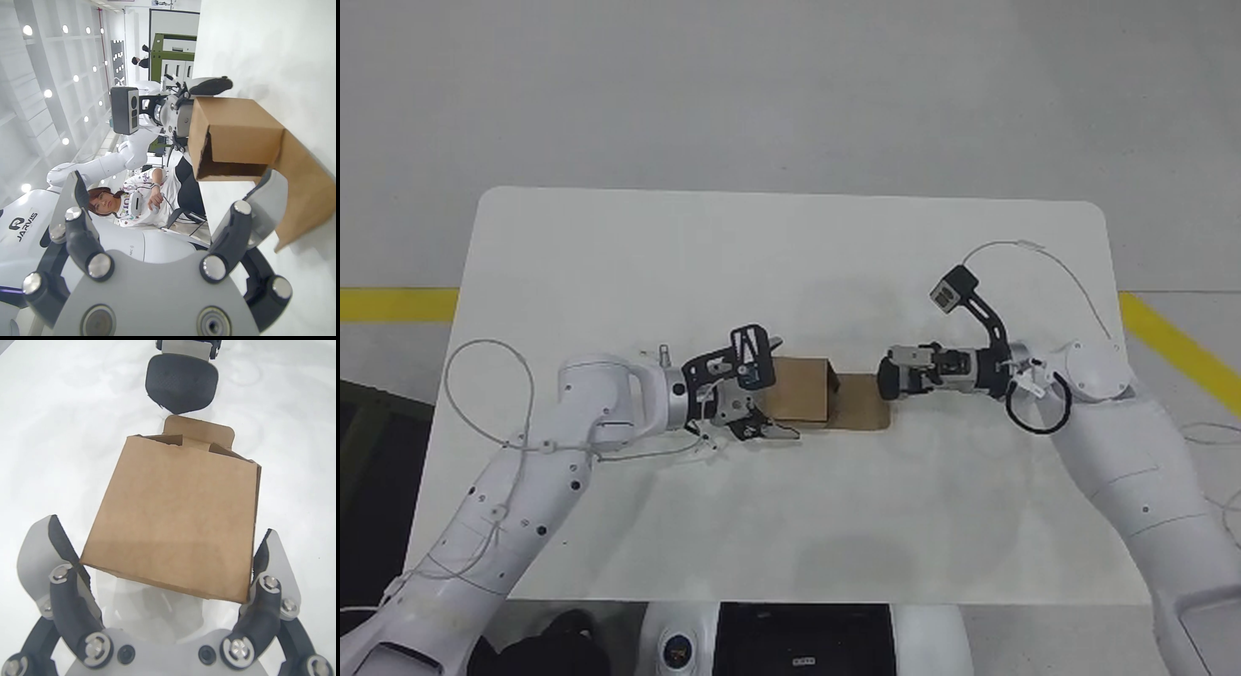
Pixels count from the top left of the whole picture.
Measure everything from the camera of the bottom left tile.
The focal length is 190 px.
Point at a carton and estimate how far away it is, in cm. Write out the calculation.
Location: (181, 520)
Edges: (108, 486), (256, 522)
Apparent span = sqrt((256 - 108)^2 + (522 - 486)^2) = 152 px
True span ≈ 8.3 cm
Depth = focal length * true span / apparent span = 190 * 8.3 / 152 = 10.4 cm
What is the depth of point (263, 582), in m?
0.083
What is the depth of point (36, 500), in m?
0.186
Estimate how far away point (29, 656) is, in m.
0.065
